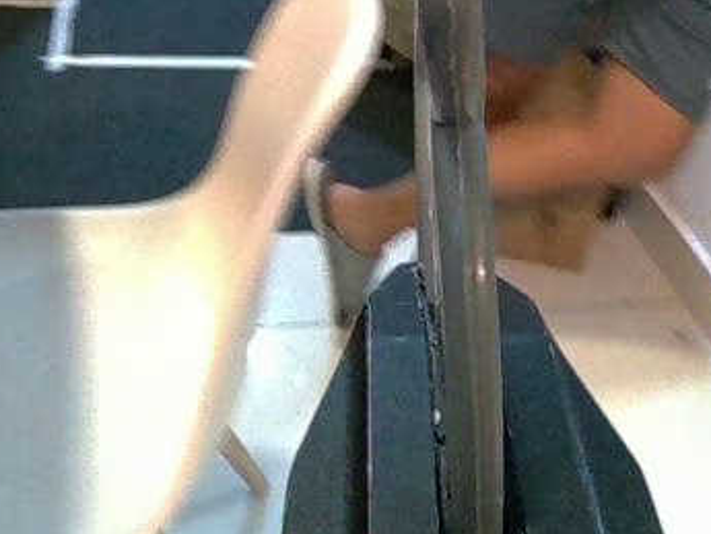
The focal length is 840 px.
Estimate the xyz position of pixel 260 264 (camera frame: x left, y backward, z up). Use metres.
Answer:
(0.057, -0.508, 0.002)

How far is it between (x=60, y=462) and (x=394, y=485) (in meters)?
0.622

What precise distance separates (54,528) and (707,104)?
0.805 metres

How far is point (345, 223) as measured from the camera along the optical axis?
1190 mm

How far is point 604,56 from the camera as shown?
0.986 metres

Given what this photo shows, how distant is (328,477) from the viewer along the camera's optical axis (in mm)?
74

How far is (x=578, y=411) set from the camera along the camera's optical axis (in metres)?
0.079

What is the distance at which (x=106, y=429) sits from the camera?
645mm

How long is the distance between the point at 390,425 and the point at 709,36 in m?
0.968

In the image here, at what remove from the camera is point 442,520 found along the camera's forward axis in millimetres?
71

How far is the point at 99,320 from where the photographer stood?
75.3 cm

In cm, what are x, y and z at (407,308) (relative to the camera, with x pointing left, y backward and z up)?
(-0.5, -9.0, -0.4)

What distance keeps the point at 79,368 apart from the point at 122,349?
0.038m

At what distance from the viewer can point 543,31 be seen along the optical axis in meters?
0.967

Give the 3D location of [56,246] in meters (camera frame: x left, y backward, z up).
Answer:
(0.290, -0.818, 0.021)

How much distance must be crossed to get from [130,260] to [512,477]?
76.5cm

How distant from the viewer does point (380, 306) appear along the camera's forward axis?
0.297ft
